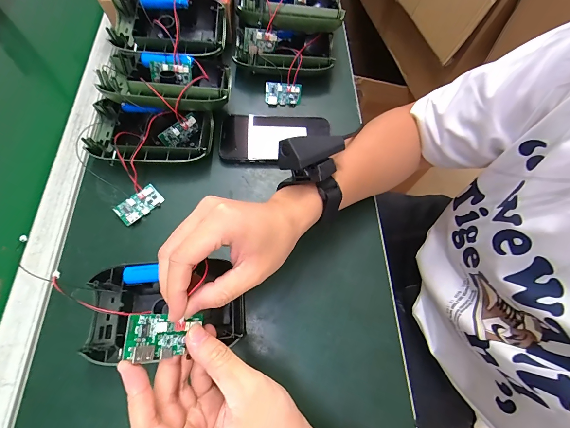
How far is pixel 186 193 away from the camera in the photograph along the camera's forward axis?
1.253ft

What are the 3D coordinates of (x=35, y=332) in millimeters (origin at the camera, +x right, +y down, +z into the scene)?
(-270, 128, 307)

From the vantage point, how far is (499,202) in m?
0.296

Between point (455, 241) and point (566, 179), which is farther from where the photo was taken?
point (455, 241)

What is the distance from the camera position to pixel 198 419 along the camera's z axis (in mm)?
211

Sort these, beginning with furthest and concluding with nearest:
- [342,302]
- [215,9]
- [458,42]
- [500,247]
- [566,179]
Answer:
[458,42] > [215,9] > [342,302] > [500,247] > [566,179]

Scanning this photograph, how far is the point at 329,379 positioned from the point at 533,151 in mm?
301

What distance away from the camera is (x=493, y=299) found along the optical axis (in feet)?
0.979

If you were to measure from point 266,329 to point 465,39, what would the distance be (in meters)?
0.579

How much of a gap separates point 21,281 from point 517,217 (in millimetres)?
522

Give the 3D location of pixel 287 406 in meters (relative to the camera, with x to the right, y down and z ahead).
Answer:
(0.002, 0.142, 0.210)

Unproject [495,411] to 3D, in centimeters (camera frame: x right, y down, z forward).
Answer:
(22.4, 21.0, 30.1)

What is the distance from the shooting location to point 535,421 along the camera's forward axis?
0.257 m

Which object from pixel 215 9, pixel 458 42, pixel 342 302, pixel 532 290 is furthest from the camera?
pixel 458 42

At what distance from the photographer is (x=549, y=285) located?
0.229m

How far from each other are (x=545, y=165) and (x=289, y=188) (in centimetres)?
22.2

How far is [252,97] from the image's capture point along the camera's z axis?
0.457 meters

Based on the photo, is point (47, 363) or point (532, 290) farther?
point (47, 363)

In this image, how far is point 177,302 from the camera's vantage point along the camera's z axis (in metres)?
0.204

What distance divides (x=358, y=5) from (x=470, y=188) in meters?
0.805

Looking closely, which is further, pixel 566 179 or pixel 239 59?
pixel 239 59

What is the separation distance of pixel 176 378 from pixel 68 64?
108.3cm

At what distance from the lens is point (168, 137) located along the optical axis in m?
0.380
